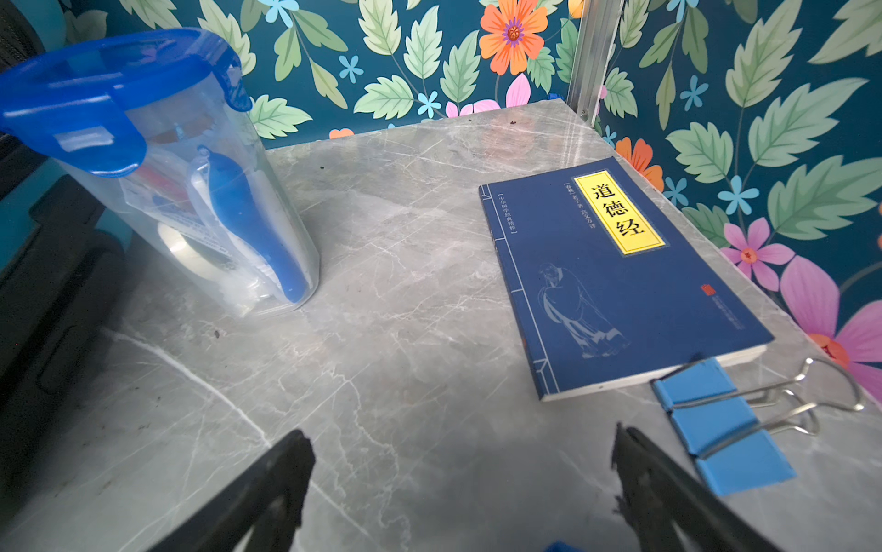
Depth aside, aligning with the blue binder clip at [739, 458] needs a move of 13.0 centimeters to the right and 4.9 centimeters down.
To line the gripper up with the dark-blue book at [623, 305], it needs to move 10.7 centimeters to the right.
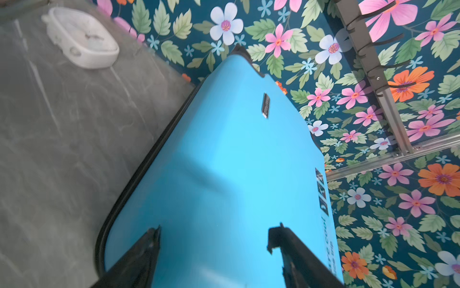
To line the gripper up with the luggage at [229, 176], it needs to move 0.9 centimeters to the right.
